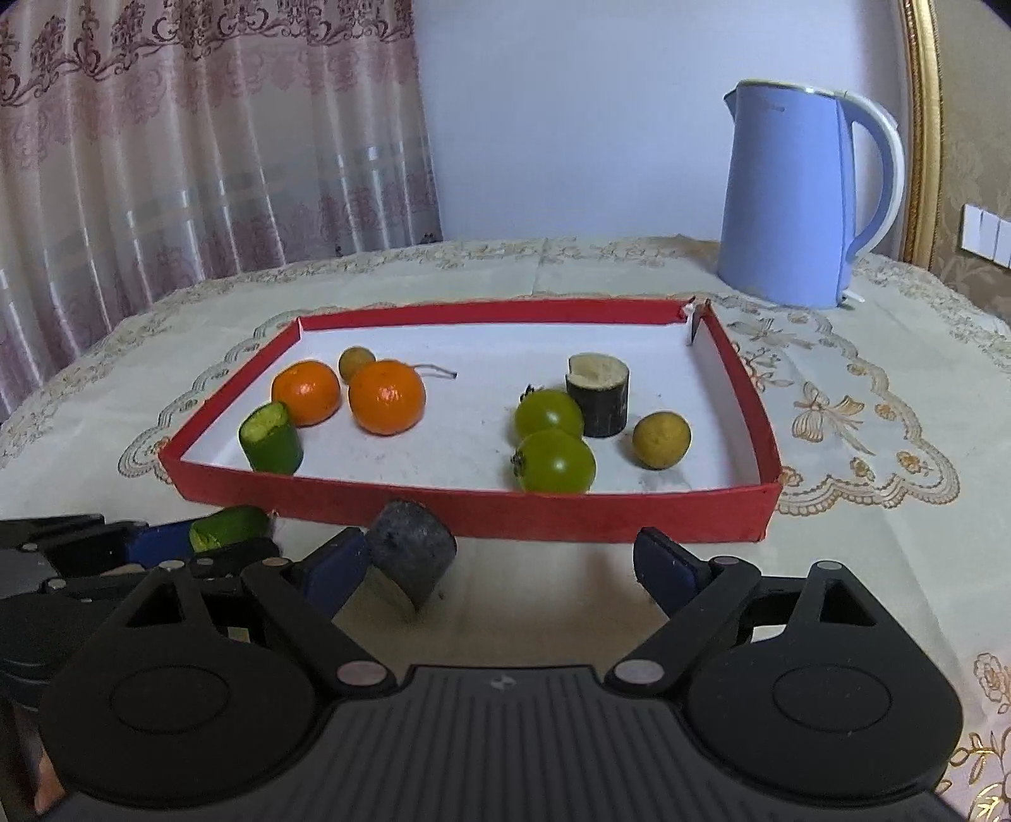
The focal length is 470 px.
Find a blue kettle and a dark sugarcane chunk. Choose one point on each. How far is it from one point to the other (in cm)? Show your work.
Blue kettle: at (791, 243), depth ≈ 37.9 cm
Dark sugarcane chunk: at (598, 378), depth ≈ 24.5 cm
Difference in the image plane ≈ 28.1 cm
Depth difference = 37.9 - 24.5 = 13.4 cm
Total distance = √(difference in the image plane² + depth difference²) = √(28.1² + 13.4²) = 31.1 cm
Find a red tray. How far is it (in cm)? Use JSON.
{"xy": [450, 463], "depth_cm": 25.0}
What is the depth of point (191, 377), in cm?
38.2
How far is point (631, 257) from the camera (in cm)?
53.5
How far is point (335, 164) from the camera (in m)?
1.064
